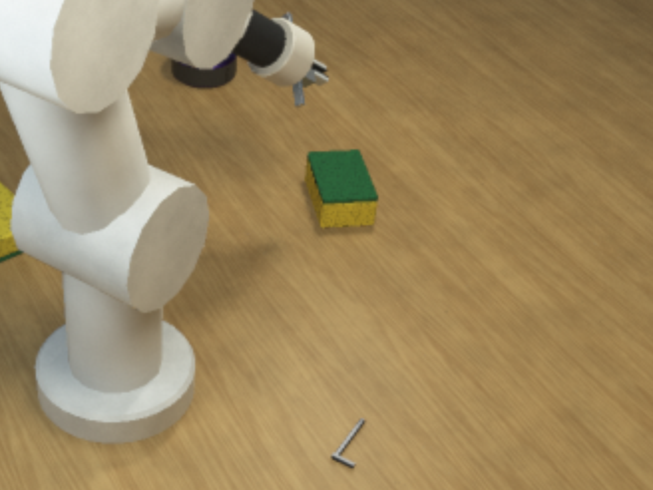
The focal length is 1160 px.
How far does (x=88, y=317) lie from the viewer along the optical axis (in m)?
0.95

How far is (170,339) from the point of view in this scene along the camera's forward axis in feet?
3.48

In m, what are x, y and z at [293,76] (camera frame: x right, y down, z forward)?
(-0.032, -0.162, 1.126)

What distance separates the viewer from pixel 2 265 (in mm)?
1173

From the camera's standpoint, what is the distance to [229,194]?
130.7 centimetres

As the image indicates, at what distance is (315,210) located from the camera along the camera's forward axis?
1.29 meters

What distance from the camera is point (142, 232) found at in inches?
34.12

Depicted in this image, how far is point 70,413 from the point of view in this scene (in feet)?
3.22

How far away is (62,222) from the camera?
2.891 feet

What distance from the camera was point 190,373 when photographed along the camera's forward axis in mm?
1029
